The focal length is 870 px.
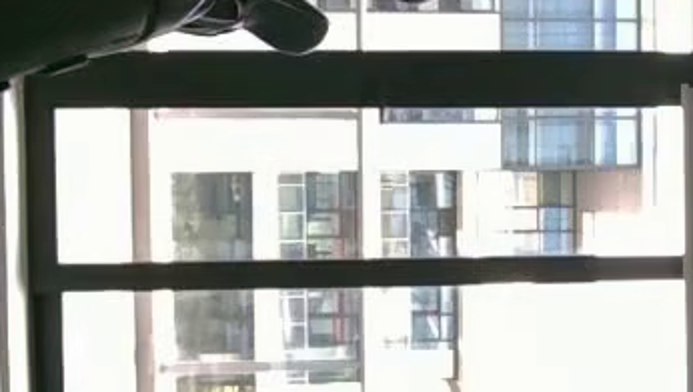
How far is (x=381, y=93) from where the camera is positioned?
249.9cm

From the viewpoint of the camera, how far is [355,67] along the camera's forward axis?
250.3 cm

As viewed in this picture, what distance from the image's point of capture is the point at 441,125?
2.511m

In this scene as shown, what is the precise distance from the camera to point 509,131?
249.8cm

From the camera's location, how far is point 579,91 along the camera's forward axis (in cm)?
246.3

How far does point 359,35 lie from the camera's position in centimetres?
252.9

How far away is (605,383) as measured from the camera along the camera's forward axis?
97.50 inches
